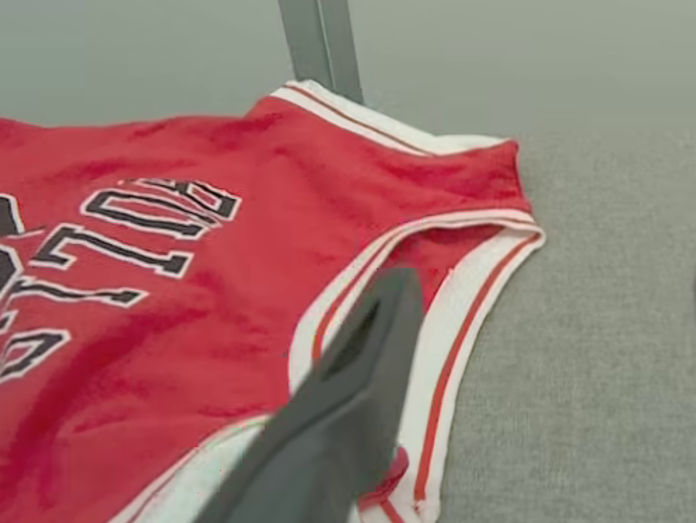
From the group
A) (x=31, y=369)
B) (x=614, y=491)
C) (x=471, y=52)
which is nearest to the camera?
(x=614, y=491)

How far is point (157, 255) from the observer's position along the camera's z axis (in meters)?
0.317

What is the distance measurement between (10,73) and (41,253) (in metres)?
0.663

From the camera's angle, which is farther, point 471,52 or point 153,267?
point 471,52

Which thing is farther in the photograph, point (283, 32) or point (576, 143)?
point (283, 32)

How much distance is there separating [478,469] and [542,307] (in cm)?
7.9

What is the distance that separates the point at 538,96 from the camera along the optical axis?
0.731 m

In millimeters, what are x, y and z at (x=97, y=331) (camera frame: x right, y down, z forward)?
(-85, 24, 273)

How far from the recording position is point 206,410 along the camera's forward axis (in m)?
0.251

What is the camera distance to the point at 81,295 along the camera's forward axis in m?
0.297

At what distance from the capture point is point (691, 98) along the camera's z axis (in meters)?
0.678

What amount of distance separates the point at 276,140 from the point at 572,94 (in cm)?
44.3

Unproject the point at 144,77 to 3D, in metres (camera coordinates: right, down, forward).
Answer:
(-0.222, -0.208, 0.852)

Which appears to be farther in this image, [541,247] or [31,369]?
[541,247]

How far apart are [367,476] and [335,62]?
0.735 meters

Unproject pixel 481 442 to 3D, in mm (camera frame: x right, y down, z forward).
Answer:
(43, 60, 227)

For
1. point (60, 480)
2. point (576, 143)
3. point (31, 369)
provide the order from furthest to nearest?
point (576, 143), point (31, 369), point (60, 480)

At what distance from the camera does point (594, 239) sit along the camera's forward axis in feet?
0.997

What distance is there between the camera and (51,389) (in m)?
0.258

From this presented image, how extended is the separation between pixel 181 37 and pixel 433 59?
276 mm

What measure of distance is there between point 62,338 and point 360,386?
0.687 ft

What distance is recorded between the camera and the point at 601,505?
20.0cm

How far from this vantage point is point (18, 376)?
0.262 m
